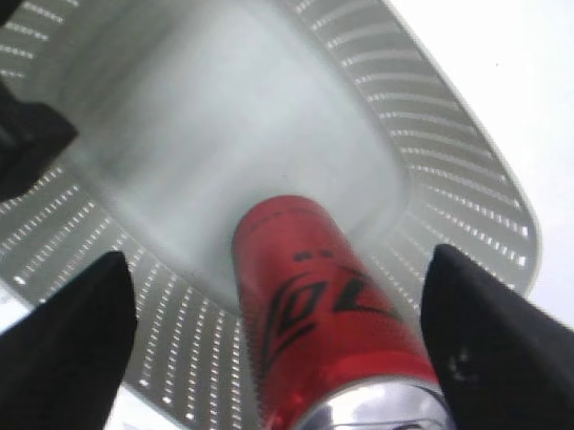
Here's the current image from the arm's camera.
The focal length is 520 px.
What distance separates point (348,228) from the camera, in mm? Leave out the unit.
280

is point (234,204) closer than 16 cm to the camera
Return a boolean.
false

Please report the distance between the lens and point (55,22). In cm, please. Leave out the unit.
23.9

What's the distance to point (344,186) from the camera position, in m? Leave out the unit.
0.275

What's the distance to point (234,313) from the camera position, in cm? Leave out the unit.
27.9

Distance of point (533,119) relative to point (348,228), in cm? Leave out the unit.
11.3

